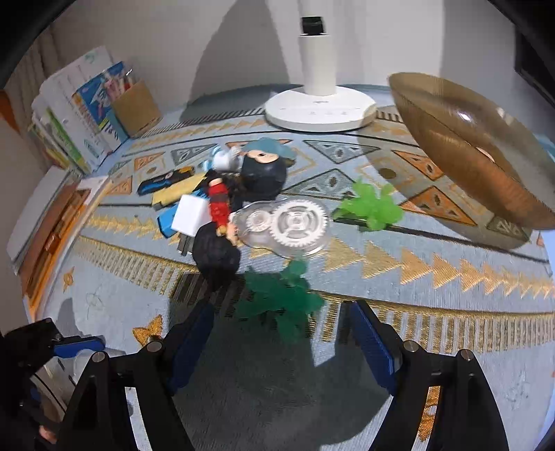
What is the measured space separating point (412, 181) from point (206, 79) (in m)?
0.43

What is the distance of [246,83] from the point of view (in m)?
0.33

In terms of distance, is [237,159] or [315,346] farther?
[237,159]

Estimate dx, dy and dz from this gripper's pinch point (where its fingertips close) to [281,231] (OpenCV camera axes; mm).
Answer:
(0, -46, 16)

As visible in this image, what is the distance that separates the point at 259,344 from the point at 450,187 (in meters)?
0.22

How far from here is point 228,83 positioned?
0.34 metres

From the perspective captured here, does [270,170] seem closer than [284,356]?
No

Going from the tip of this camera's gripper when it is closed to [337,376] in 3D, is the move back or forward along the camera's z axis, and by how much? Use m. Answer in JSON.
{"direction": "back", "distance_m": 0.027}

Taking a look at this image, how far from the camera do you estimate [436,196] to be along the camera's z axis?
0.507ft

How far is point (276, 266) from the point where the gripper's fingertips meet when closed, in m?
0.03

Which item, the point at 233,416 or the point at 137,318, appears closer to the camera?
the point at 233,416

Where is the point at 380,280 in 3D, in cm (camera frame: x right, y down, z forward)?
(6.6, 2.3, 12.8)

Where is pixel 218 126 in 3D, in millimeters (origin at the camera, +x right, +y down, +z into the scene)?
(-94, -185, 286)

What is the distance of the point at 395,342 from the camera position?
7.2cm

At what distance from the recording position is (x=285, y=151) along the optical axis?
0.19 m

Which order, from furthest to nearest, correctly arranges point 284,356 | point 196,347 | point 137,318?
point 137,318
point 284,356
point 196,347

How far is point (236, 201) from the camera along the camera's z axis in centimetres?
16.4

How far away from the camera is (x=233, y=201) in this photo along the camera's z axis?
0.16m

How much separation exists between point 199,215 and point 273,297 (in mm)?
77

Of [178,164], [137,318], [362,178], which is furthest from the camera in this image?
[178,164]

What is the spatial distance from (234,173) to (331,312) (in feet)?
0.41

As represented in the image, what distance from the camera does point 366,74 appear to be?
0.26 m

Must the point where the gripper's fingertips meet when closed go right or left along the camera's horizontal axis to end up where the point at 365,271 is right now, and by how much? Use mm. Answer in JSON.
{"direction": "right", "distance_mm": 55}

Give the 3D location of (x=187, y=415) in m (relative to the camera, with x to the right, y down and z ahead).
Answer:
(-0.061, 0.112, 0.098)

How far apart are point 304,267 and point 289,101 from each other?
0.25m

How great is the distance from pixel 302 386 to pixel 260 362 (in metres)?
0.03

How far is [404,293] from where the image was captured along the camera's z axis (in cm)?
12.0
